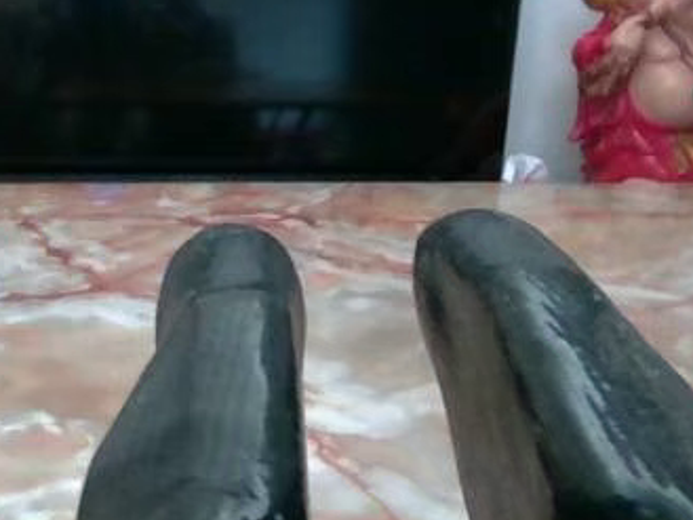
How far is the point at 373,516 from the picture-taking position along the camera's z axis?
0.336 metres

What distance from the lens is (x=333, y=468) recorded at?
36.9 centimetres

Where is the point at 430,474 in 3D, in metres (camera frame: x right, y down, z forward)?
(0.035, 0.093, 0.369)

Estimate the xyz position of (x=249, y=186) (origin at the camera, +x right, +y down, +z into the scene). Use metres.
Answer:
(-0.108, -0.079, 0.934)

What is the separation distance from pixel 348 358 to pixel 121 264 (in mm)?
239

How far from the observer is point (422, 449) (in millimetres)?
389

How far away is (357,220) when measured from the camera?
0.809m

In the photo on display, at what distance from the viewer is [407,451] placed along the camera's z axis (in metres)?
0.388

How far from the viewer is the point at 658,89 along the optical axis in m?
1.439

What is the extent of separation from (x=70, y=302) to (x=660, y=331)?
385 mm

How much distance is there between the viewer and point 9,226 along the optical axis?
737 millimetres

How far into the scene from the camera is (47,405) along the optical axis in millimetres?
412

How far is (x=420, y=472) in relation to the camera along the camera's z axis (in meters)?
0.370

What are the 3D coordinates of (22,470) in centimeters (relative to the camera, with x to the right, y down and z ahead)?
(-13.9, 9.0, 35.2)
